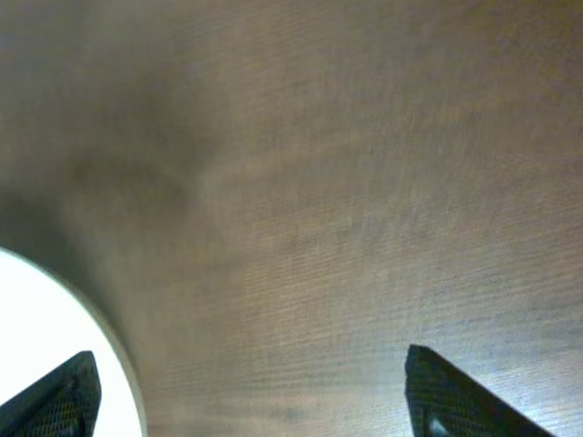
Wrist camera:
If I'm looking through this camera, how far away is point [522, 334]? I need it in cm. Looks like 22.7 centimeters.
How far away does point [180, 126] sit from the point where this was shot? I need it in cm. Approximately 23.6 centimeters.
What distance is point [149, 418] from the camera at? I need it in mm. Maybe 224 millimeters.
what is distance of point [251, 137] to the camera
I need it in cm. That's 23.5 centimeters.
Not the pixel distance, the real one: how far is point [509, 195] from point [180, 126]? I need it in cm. Around 18.0 centimeters.
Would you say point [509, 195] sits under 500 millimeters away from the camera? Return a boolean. True
